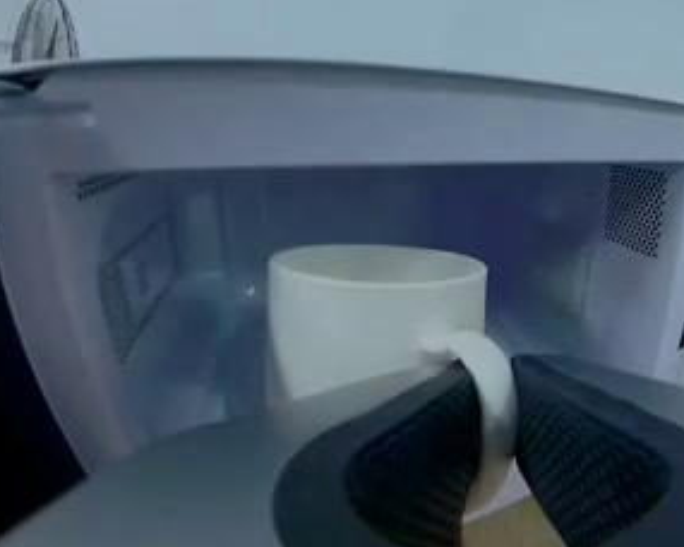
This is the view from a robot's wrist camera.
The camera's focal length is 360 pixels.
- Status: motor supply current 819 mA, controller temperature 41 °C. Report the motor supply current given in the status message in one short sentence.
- The motor supply current is 819 mA.
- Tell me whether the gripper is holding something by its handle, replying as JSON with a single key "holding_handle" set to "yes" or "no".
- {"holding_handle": "yes"}
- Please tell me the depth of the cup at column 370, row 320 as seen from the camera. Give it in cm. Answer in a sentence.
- That's 11.6 cm.
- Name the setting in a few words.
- At an open microwave
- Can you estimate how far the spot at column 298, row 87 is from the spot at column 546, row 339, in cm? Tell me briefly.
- Somewhere around 28.8 cm.
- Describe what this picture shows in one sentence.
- A gripper with dark, textured finger pads holds a white mug by its handle in front of an open microwave.
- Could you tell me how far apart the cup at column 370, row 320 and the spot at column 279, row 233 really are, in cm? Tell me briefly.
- Close to 27.6 cm.
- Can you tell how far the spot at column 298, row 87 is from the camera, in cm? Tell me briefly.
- Depth: 9.8 cm.
